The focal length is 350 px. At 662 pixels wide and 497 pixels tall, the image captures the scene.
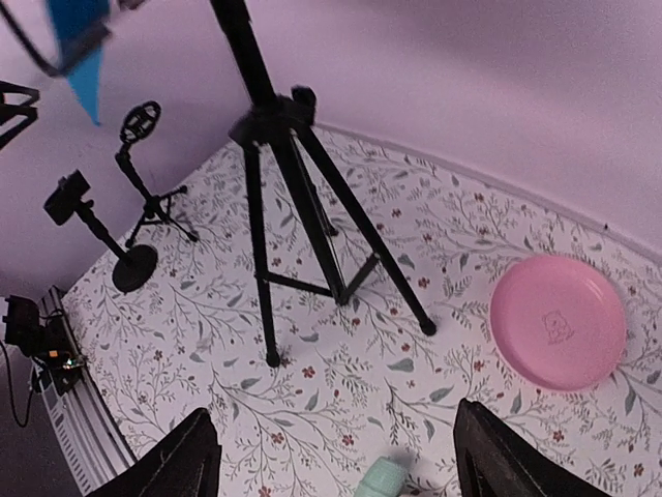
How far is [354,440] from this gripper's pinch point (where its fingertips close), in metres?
0.330

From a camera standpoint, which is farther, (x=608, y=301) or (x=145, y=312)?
(x=145, y=312)

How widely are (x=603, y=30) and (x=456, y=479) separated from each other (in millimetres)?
559

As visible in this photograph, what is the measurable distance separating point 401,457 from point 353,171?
0.500 meters

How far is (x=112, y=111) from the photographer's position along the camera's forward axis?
2.105ft

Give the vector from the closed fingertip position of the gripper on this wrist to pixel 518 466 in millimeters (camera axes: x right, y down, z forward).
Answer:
(38, -6, -36)

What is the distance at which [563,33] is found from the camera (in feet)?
1.076

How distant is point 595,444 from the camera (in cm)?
28.8

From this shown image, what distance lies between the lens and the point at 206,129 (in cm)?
85.4

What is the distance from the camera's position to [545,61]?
374mm

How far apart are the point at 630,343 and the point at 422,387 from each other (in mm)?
300

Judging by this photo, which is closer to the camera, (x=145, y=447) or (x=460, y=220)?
(x=145, y=447)

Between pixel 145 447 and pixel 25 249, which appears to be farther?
pixel 25 249

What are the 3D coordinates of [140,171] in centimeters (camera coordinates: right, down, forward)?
(-47.1, -18.3, 76.3)

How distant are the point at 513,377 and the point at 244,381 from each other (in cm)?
35.0

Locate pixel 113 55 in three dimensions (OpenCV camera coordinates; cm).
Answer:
(-47.4, -41.2, 58.2)

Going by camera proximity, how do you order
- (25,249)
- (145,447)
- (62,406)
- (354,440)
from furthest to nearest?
(25,249) → (62,406) → (145,447) → (354,440)

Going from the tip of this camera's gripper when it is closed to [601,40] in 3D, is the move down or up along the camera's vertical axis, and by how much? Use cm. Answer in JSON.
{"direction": "up", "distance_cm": 30.7}

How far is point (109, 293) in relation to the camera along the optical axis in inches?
24.08

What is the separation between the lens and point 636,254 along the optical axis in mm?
415

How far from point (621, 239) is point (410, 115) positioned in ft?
1.447

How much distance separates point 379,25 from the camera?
20.22 inches

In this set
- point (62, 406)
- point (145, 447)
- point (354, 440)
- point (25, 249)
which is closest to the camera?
point (354, 440)

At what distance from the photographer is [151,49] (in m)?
0.643

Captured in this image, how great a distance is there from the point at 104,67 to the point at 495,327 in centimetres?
86.6

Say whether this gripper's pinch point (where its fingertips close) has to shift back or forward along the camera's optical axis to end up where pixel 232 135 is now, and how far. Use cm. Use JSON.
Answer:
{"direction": "forward", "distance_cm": 16.8}

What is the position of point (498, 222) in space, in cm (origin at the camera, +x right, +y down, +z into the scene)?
(26.4, -3.9, 51.9)
